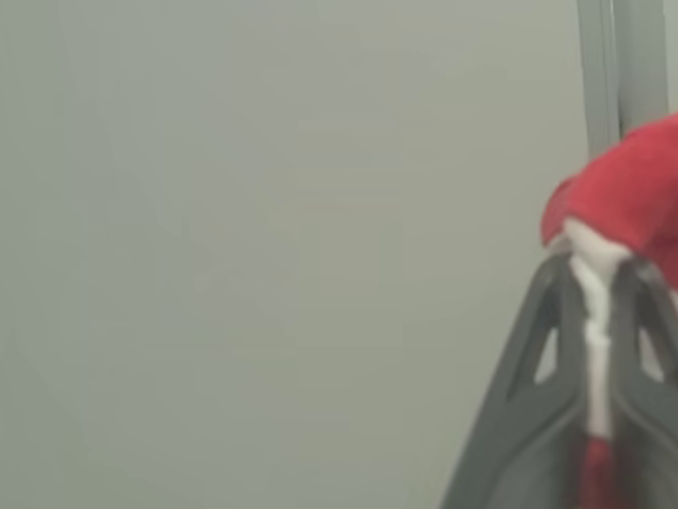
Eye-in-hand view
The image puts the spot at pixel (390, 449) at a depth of 58.3 cm.
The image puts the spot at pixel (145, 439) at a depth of 54.7 cm.
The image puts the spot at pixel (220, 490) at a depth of 56.2 cm.
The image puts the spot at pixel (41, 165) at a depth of 51.2 cm.
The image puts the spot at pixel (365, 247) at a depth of 55.8 cm.
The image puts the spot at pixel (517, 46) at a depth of 55.8 cm.
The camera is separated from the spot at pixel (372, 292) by 56.4 cm.
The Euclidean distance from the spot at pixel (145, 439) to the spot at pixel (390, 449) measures 15.2 cm.
